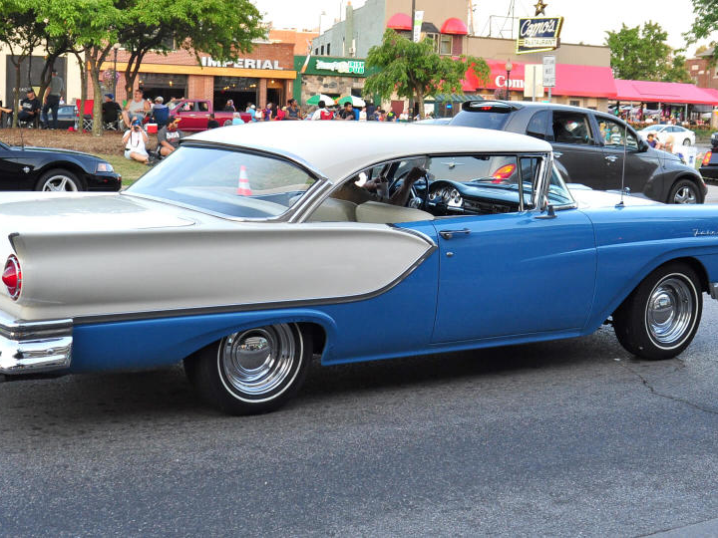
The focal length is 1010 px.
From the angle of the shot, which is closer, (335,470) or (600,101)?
(335,470)

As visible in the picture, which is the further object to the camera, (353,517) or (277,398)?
(277,398)

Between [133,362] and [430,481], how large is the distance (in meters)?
1.42

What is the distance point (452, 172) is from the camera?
588cm

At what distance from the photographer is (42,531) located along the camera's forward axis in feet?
11.6

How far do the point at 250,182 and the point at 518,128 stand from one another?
8330 mm

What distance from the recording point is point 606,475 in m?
4.46

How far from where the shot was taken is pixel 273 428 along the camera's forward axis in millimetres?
4855

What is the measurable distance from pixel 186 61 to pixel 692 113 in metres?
38.3

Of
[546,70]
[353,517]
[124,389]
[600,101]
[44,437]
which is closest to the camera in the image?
[353,517]

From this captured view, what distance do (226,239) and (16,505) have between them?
4.99ft

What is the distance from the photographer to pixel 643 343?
656 centimetres

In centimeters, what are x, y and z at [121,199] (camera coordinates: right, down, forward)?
(-132, -38, 553)

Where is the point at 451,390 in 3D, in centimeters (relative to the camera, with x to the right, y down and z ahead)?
(53, 69, 576)

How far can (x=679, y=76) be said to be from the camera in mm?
76461

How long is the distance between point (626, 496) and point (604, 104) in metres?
62.3

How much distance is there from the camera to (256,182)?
520cm

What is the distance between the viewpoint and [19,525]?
3.59m

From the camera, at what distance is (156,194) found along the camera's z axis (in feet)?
18.2

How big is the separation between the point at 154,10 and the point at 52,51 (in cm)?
689

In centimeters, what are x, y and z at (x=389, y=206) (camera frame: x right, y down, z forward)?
(17, -34, 551)

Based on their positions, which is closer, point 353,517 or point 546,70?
point 353,517

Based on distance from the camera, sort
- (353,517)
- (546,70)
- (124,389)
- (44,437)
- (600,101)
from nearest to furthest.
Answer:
(353,517) → (44,437) → (124,389) → (546,70) → (600,101)
